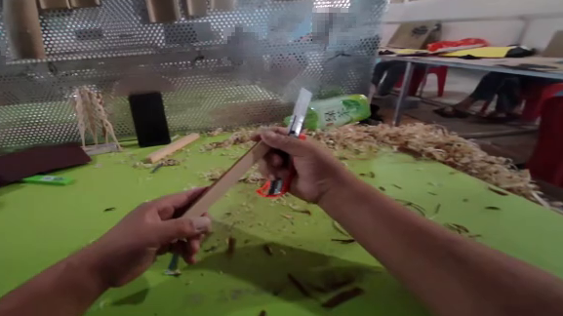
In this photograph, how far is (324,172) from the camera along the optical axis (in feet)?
1.244

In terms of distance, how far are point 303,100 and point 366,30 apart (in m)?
0.552

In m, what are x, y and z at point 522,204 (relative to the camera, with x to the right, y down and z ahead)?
(0.312, 0.077, 0.569)

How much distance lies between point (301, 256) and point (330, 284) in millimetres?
47

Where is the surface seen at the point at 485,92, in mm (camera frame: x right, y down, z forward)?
(1860, -876, 3680)

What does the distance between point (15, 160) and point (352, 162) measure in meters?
0.723

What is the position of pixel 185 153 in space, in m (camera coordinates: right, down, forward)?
(-0.213, -0.013, 0.677)

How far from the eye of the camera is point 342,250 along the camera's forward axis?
42.9cm

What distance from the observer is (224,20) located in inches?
261.95

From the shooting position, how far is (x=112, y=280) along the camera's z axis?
0.888 feet

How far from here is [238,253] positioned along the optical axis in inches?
15.85

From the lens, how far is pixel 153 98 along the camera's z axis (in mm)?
678

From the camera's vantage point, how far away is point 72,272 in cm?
23.8

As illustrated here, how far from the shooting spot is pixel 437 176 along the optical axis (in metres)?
0.641

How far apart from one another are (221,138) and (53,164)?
0.399 meters

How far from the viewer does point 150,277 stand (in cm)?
34.6
